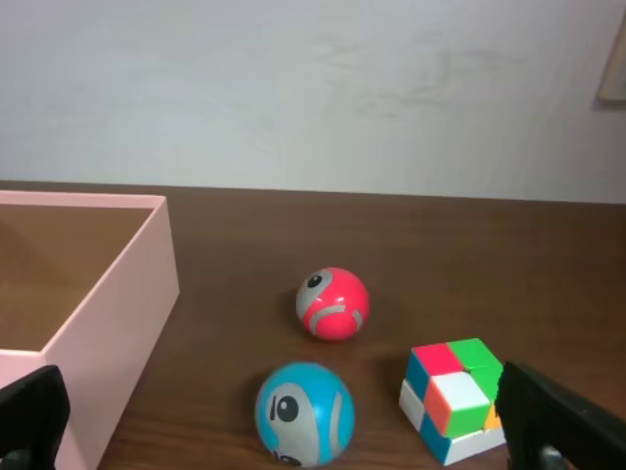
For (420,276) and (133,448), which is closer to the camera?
(133,448)

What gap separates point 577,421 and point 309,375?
0.627 feet

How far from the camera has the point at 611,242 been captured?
21.11 inches

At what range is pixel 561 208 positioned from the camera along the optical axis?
0.61 m

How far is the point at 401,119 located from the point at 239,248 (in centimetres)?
28.9

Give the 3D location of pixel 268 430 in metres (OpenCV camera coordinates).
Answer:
(-0.026, 0.110, 0.237)

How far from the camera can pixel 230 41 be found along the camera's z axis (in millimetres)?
542

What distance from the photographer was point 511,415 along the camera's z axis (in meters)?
0.09

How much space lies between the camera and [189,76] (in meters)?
0.56

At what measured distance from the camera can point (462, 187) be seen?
638mm

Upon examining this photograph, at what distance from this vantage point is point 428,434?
10.81 inches

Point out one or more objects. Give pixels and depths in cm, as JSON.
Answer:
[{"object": "colour cube", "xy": [455, 397], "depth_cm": 25.2}, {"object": "red ball", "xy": [333, 303], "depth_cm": 33.0}, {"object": "blue ball", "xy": [304, 413], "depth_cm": 23.3}]

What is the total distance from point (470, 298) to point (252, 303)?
0.684 feet

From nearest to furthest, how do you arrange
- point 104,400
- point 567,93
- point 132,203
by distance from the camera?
point 104,400 < point 132,203 < point 567,93

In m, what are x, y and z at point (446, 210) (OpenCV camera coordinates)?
(0.179, -0.033, 0.593)

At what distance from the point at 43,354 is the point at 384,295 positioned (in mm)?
301

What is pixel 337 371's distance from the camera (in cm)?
32.9

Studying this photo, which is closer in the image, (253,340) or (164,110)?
(253,340)
